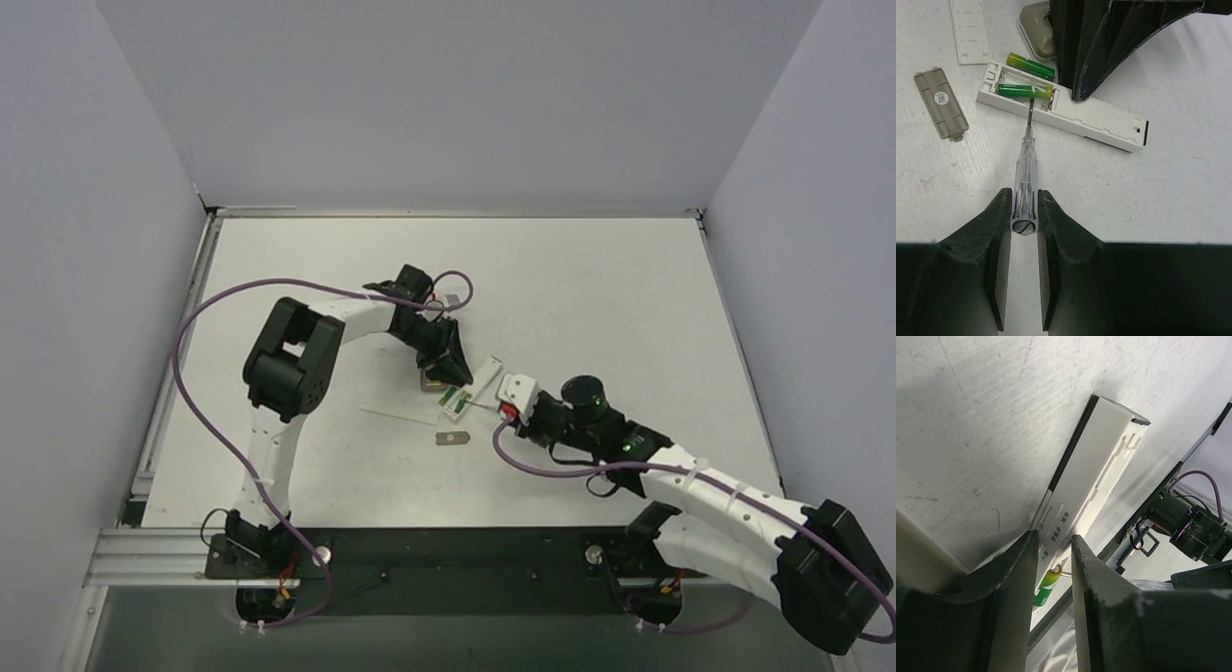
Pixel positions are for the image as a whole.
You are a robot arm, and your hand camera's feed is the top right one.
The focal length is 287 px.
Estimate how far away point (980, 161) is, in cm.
22.9
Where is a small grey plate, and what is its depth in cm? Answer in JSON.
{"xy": [942, 103], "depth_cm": 22.7}
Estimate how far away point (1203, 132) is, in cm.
29.8
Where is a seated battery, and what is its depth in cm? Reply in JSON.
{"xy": [1025, 90], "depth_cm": 22.8}
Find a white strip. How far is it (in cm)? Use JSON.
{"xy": [969, 25], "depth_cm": 24.7}
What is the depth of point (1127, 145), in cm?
25.2
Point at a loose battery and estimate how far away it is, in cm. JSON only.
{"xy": [1032, 65], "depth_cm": 24.8}
